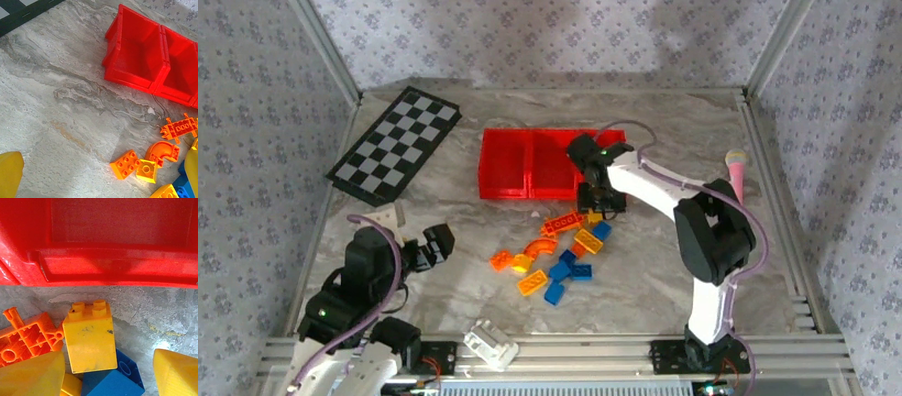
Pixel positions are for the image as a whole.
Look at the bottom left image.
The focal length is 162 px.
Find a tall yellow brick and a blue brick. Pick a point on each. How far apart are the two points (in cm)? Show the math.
Tall yellow brick: at (90, 338), depth ≈ 10.5 cm
Blue brick: at (111, 379), depth ≈ 11.4 cm
Offset in the image plane ≈ 3.5 cm
Depth offset = 11.4 - 10.5 = 0.9 cm
Total distance = √(offset in the image plane² + depth offset²) = √(3.5² + 0.9²) = 3.6 cm
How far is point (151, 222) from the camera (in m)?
0.115
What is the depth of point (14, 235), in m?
0.061
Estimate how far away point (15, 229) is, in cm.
6.2
